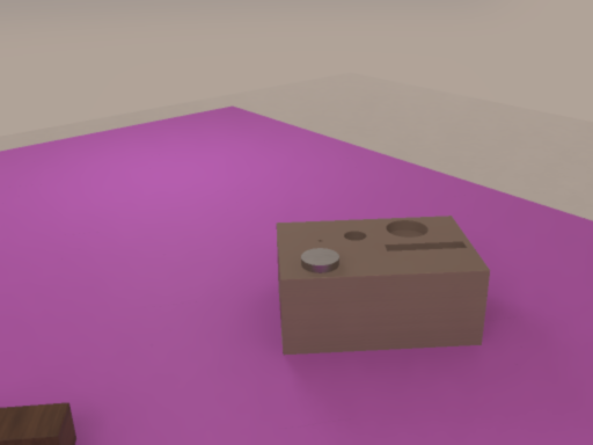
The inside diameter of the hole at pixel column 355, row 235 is 21 millimeters.
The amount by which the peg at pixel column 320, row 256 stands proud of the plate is 7 millimeters.
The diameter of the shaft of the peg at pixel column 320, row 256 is 33 millimeters.
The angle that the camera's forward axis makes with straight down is 66 deg.
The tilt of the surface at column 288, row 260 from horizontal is 0 deg.
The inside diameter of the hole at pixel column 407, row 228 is 40 millimeters.
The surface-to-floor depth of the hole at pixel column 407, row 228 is 11 millimeters.
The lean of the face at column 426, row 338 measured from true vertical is 0 deg.
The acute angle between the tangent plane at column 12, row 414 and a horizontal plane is 0 deg.
